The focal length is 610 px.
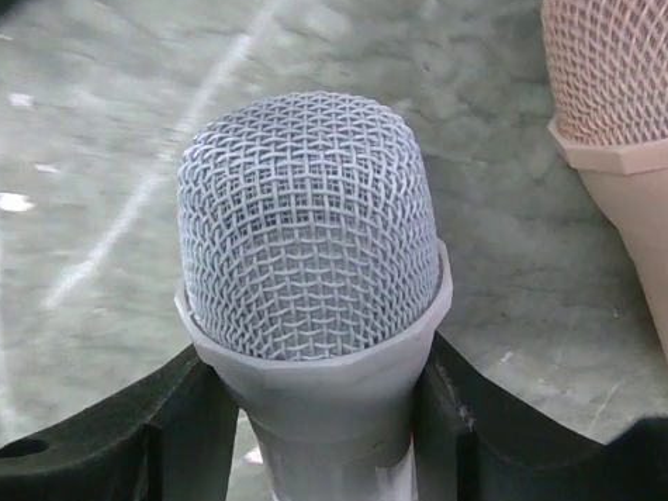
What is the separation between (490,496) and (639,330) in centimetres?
12.3

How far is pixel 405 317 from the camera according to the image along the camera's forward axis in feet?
0.340

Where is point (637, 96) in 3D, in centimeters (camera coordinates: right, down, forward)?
(5.1, -2.6, 10.1)

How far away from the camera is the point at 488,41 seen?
0.139 m

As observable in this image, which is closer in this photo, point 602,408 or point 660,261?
point 660,261

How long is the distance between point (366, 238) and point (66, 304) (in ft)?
0.398

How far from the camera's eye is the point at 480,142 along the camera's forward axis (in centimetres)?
14.9

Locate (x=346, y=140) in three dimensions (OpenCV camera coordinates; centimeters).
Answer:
(0.2, -1.7, 9.5)

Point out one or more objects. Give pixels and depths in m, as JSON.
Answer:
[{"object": "white microphone", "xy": [308, 235], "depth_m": 0.094}]

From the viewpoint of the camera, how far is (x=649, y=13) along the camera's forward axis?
0.099 meters

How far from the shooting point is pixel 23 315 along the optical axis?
7.28 inches

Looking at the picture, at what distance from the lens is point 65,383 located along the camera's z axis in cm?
19.4

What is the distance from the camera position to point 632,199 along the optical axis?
0.111 metres

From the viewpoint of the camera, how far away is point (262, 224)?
0.094 metres

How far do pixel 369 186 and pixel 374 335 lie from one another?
0.083 feet

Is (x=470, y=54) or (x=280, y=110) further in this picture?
(x=470, y=54)
